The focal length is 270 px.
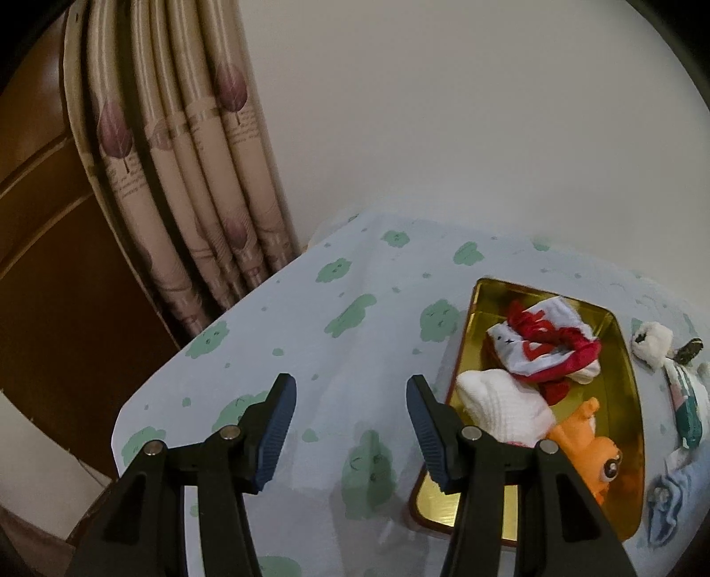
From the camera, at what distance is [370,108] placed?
0.403 meters

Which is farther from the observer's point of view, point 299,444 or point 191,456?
point 299,444

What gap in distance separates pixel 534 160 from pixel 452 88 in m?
0.173

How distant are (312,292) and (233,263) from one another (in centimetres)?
40.0

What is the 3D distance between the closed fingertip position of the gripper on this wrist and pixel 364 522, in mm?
109

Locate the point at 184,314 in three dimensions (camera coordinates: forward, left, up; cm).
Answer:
(56.3, 39.6, -2.2)

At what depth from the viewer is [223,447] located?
0.067 metres

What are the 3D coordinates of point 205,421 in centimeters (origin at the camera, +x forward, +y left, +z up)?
(21.1, 13.4, -10.8)

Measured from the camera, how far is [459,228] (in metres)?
0.448

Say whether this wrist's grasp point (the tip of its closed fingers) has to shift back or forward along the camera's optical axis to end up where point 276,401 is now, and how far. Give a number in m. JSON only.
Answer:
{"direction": "back", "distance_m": 0.037}

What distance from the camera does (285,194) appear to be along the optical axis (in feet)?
2.187

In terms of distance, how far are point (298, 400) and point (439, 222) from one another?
404 mm

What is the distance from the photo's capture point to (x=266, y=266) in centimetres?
73.3

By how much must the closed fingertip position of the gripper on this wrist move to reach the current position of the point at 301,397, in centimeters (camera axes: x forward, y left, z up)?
(9.9, 4.3, -4.7)

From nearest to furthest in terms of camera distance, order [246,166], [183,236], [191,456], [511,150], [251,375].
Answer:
[191,456] → [251,375] → [511,150] → [183,236] → [246,166]

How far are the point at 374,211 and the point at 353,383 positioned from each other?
0.416 meters

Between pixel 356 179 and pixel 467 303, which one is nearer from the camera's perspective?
pixel 467 303

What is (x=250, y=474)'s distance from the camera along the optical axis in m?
0.062

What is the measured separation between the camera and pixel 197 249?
544mm

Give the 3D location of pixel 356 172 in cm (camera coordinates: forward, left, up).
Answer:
(51.4, -1.2, 27.3)

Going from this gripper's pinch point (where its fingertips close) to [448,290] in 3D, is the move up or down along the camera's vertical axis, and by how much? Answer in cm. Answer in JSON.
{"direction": "up", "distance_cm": 5.3}

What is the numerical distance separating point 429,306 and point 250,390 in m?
0.216

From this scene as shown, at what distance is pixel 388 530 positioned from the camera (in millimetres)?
131

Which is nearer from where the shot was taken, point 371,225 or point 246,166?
point 371,225

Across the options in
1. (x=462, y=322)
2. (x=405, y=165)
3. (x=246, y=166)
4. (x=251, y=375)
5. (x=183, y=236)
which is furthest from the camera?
(x=246, y=166)

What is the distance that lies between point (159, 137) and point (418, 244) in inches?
21.90

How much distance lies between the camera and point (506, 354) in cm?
19.3
